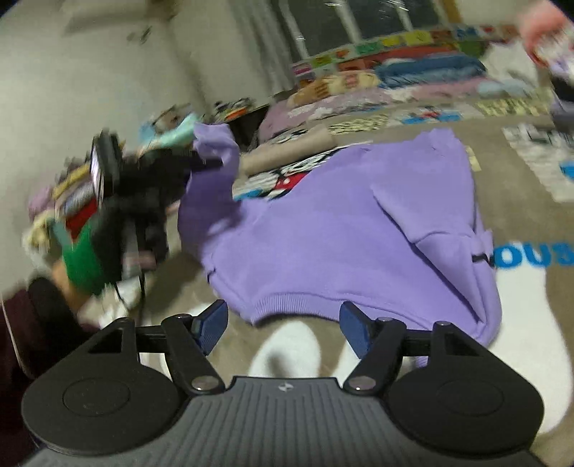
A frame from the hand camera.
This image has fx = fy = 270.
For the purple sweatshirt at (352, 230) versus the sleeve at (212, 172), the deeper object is the sleeve.
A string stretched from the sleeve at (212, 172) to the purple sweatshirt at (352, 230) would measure 19.2 centimeters.
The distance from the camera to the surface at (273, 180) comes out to 57.4 centimeters.
